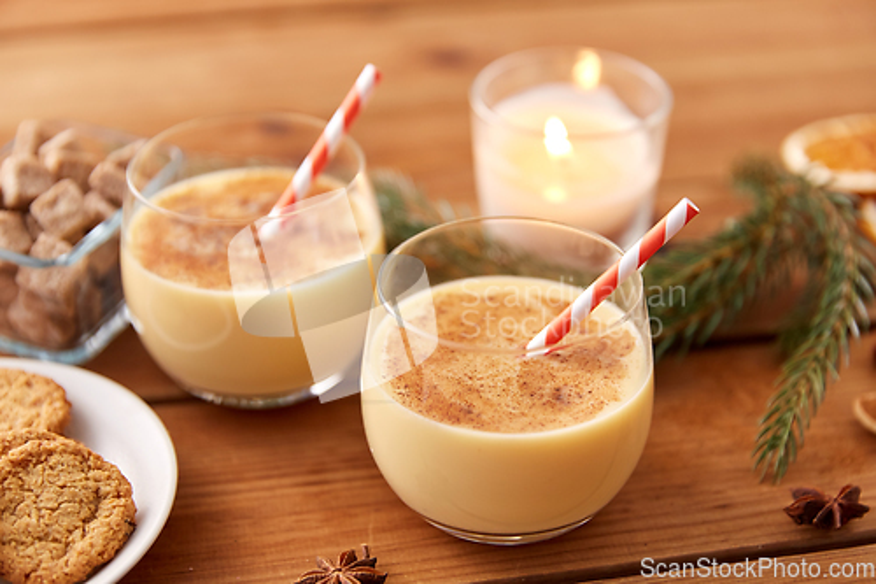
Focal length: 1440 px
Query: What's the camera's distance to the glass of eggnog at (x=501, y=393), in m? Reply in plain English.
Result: Roughly 0.441 m.
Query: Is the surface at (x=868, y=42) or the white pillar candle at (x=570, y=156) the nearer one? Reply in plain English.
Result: It looks like the white pillar candle at (x=570, y=156) is nearer.
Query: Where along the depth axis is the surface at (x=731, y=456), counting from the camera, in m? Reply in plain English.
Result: 0.516 m.
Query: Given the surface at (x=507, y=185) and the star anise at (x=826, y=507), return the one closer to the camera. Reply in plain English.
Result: It's the star anise at (x=826, y=507).
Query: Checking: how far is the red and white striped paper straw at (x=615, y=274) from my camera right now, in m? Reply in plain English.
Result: Maybe 0.445 m.
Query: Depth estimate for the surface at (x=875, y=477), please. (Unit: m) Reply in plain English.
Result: Depth: 0.505 m.
